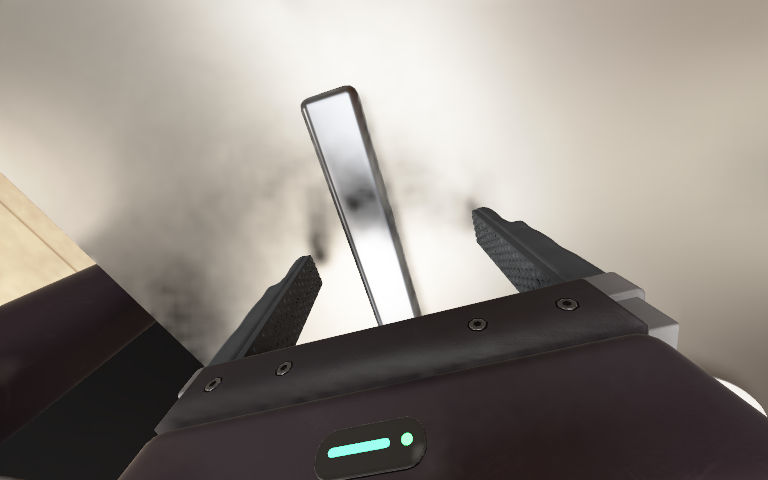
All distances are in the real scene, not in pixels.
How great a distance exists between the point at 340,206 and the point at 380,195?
0.026m

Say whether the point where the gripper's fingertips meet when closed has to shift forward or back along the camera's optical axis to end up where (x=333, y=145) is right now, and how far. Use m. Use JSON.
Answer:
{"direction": "back", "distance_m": 0.026}

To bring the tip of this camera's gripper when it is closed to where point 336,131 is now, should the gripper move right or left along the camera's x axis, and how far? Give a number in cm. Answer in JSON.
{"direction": "left", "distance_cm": 3.4}

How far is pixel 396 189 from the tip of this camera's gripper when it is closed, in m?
0.041

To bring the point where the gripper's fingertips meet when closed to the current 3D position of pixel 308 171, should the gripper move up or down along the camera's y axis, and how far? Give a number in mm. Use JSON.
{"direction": "up", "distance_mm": 52}

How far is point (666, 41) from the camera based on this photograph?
0.154 m

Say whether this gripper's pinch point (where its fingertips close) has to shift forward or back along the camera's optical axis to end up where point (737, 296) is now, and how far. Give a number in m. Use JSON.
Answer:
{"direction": "forward", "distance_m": 0.026}

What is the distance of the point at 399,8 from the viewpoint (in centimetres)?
15.0

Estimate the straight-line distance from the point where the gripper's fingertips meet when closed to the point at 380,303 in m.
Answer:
0.043

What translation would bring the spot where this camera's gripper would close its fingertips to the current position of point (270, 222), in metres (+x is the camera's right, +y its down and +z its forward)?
(-0.088, -0.019, 0.011)

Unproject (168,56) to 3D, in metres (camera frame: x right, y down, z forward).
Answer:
(-0.127, -0.108, 0.161)

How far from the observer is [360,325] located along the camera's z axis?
227 mm

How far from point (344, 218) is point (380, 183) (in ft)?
0.106

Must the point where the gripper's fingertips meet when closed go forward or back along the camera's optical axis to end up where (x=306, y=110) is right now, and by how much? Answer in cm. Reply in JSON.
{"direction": "back", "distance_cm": 3.2}

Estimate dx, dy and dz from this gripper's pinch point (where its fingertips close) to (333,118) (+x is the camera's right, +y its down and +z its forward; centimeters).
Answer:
(-3.5, -7.5, -3.1)

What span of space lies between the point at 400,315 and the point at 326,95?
0.499ft

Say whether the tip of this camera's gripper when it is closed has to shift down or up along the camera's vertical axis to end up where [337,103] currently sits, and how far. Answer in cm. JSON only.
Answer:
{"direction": "up", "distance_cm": 8.2}

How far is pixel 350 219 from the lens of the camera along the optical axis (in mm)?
176

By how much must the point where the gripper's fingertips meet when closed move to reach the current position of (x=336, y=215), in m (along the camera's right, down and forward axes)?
(-0.040, -0.023, 0.008)

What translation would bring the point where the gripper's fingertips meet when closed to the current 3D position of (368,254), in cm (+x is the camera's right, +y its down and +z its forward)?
(-1.7, 0.4, -0.1)
